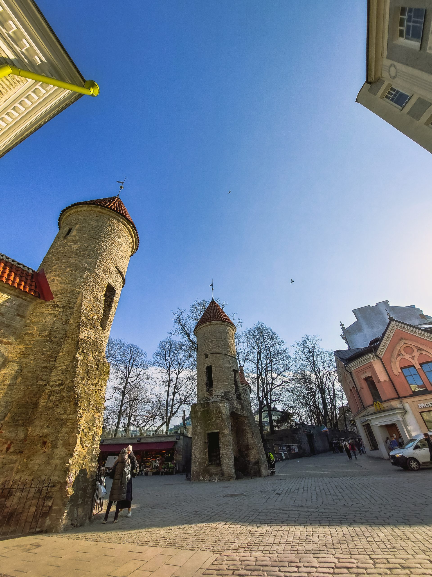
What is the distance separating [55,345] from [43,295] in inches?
68.7

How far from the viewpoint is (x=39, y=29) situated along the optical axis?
3947mm

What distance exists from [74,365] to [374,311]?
3618cm

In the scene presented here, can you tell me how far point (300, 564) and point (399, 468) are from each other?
47.3 ft

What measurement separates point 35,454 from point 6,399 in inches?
63.9

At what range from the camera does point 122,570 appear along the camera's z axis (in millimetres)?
3523

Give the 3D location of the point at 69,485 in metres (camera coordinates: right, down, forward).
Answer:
(-3.50, 4.70, 6.09)

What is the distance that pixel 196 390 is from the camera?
736 inches

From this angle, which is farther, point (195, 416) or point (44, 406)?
point (195, 416)

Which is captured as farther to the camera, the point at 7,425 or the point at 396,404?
the point at 396,404

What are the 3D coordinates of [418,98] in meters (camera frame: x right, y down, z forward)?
(7.08, -6.63, 8.92)

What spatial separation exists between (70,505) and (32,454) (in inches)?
62.8

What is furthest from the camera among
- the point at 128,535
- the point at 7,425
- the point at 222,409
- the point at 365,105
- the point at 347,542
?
the point at 222,409

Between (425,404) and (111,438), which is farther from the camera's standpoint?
(111,438)

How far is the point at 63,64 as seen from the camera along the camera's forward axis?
4.16 metres

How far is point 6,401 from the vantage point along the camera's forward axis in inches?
263

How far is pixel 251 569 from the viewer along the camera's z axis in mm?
3365

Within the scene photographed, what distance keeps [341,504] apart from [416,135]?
12.4 meters

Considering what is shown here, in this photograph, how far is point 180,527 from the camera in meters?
5.57

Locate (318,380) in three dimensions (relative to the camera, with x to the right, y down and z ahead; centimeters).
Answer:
(1484, 1335, 3700)

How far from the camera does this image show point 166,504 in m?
8.36

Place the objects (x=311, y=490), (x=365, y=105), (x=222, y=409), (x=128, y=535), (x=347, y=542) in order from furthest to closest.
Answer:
(x=222, y=409), (x=365, y=105), (x=311, y=490), (x=128, y=535), (x=347, y=542)

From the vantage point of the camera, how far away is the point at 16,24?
3809 millimetres
